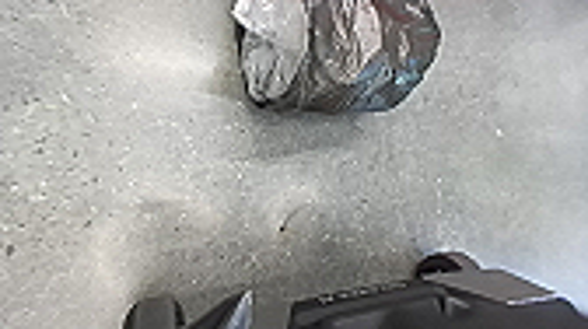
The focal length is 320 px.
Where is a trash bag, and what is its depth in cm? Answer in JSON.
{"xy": [337, 54], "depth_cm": 45.6}
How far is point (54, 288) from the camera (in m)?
0.475
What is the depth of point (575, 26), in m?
1.137
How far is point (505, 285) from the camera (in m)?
0.515
